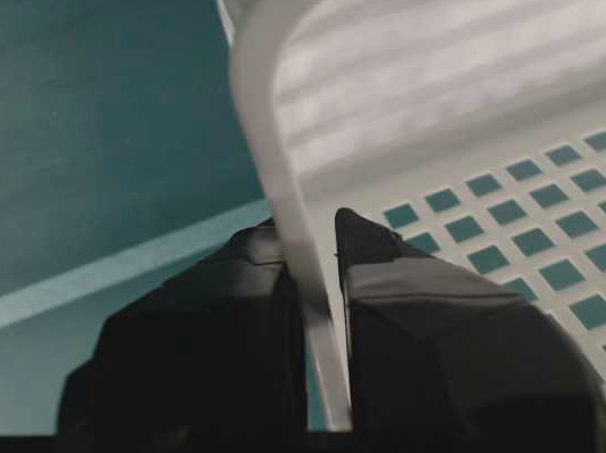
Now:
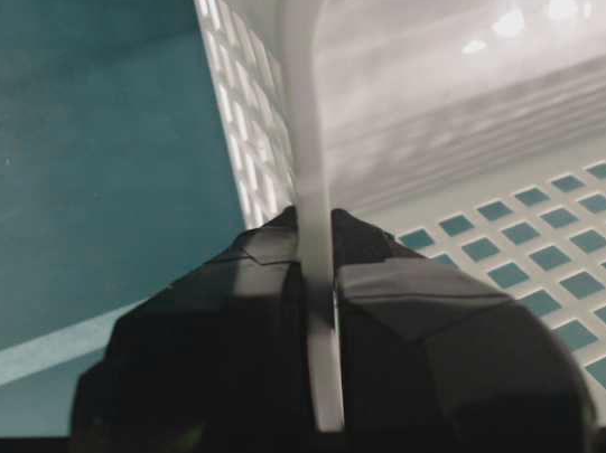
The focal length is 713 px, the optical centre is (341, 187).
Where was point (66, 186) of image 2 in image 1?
[93, 144]
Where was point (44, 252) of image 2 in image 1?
[79, 199]
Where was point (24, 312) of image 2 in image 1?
[66, 250]
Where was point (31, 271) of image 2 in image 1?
[70, 215]
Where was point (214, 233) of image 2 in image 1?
[220, 182]
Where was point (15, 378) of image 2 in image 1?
[63, 306]
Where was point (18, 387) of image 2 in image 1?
[66, 313]
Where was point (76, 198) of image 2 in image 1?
[102, 154]
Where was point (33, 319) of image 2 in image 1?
[74, 256]
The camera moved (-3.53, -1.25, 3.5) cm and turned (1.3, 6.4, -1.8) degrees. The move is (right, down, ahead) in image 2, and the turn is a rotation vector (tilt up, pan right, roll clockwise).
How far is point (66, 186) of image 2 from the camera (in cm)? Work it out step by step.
In image 1: (93, 144)
Lens distortion: small
Without the rotation = (93, 144) rotated by (-1.3, -6.4, 1.8) degrees = (1, 149)
Shift in x = 1 - 66 = -65 px
Pixels from centre = 1 - 341 = -340 px
Depth = (focal length * move right - pixels from centre * move ahead) / shift = (713 * (-3.53) - (-340) * 3.5) / (-65) = (-2516.89 - (-1190)) / (-65) = -1326.89 / (-65) = 20.4 cm
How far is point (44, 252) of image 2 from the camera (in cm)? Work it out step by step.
In image 1: (79, 199)
Lens distortion: small
Without the rotation = (79, 199) rotated by (-1.3, -6.4, 1.8) degrees = (-16, 206)
Shift in x = -16 - 44 = -60 px
Pixels from centre = -16 - 341 = -357 px
Depth = (focal length * move right - pixels from centre * move ahead) / shift = (713 * (-3.53) - (-357) * 3.5) / (-60) = (-2516.89 - (-1249.5)) / (-60) = -1267.39 / (-60) = 21.1 cm
